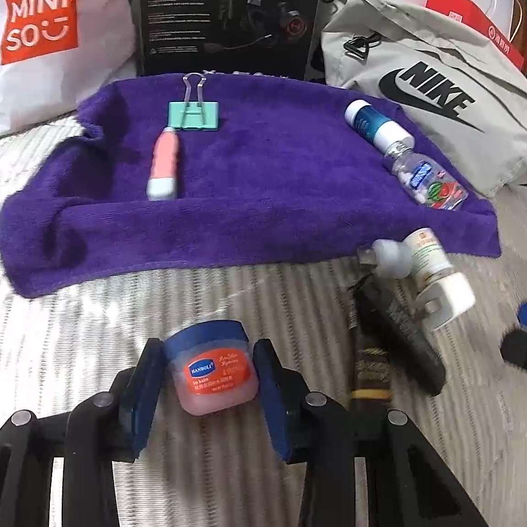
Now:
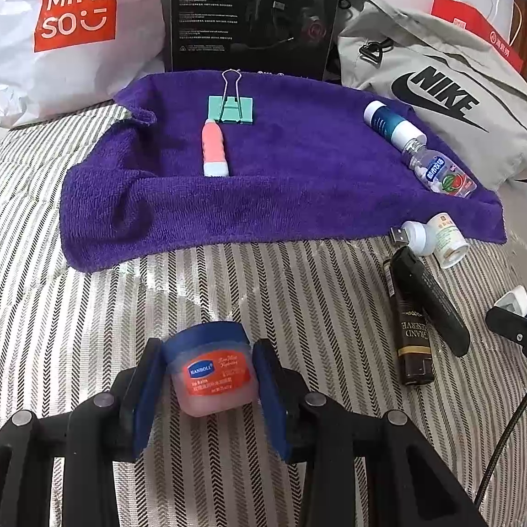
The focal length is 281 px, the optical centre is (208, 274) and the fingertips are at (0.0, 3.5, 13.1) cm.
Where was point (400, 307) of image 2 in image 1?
[359, 344]
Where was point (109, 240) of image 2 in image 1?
[45, 269]
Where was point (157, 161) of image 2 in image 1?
[110, 176]
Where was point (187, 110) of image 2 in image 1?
[147, 118]
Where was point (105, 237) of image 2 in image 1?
[40, 266]
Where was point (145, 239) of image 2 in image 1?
[80, 267]
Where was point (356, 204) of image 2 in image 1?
[313, 225]
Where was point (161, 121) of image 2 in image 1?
[118, 133]
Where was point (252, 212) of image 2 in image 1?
[184, 238]
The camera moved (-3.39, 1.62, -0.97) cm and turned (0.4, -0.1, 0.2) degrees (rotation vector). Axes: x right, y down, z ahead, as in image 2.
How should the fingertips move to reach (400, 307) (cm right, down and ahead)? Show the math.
In image 1: (359, 344)
Lens distortion: too large to triangulate
Estimated depth: about 12.9 cm
Right of the camera: about 10.7 cm
Down from the camera: about 1.8 cm
From the fingertips = (right, down, depth) - fingertips = (10.7, 1.8, 12.9) - (0.0, 3.5, 13.1) = (10.7, -1.7, -0.2) cm
Would closing now pinch that exact spot? no
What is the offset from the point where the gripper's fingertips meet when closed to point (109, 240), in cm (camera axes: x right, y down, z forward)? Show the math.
In image 1: (45, 269)
Lens distortion: too large to triangulate
Estimated depth: about 14.0 cm
Right of the camera: about -5.2 cm
Down from the camera: about -1.8 cm
From the fingertips = (right, down, depth) - fingertips = (-5.2, -1.8, 14.0) - (0.0, 3.5, 13.1) = (-5.2, -5.3, 0.9) cm
Would closing now pinch that exact spot? no
